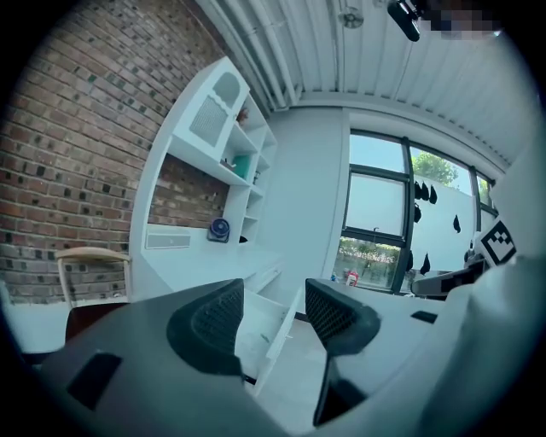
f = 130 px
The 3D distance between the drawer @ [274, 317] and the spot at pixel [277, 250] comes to 81.5cm.
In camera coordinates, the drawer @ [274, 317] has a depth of 50.1cm.
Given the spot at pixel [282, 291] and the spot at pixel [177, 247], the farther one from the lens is the spot at pixel [282, 291].
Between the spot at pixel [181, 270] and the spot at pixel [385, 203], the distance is 200.2cm.
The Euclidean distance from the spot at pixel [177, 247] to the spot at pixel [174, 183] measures 43.6cm.
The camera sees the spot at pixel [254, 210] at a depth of 129.0cm.
